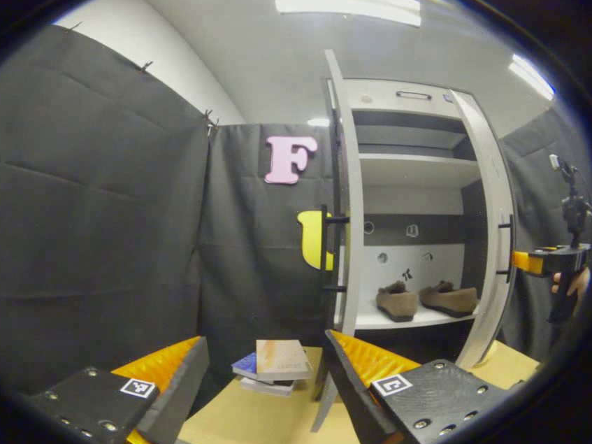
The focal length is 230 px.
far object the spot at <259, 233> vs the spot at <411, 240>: The spot at <259, 233>
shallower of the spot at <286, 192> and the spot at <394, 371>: The spot at <394, 371>
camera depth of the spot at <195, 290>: 1032 mm
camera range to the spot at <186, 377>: 85 mm
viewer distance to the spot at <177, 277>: 923 mm
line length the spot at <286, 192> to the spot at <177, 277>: 741 mm
